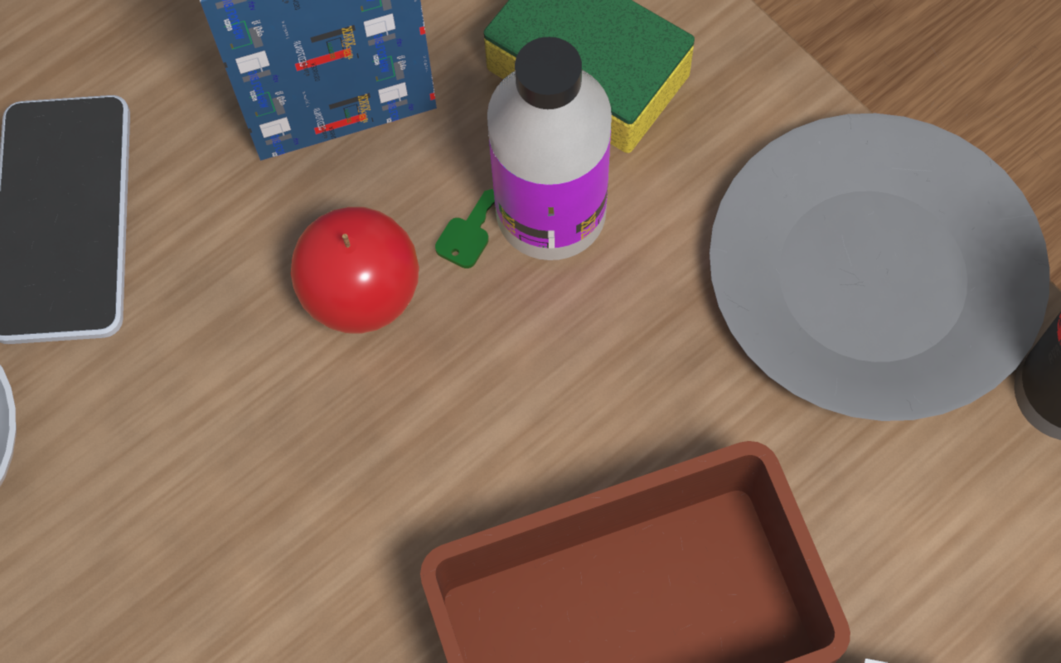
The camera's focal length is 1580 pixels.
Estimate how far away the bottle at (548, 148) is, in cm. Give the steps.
Real span ≈ 5.6 cm
Opposite edges: (490, 148), (609, 148)
Span in pixels = 609 - 490 = 119 px
Depth = focal length * real span / span in pixels = 1580 * 5.6 / 119 = 74.4 cm
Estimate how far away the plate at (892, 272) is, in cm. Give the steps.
Real span ≈ 17.0 cm
Opposite edges: (727, 190), (1033, 343)
Span in pixels = sqrt((1033 - 727)^2 + (343 - 190)^2) = 342 px
Depth = focal length * real span / span in pixels = 1580 * 17.0 / 342 = 78.5 cm
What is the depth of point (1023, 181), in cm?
159.8
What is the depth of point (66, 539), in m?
0.776
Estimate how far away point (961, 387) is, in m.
0.777
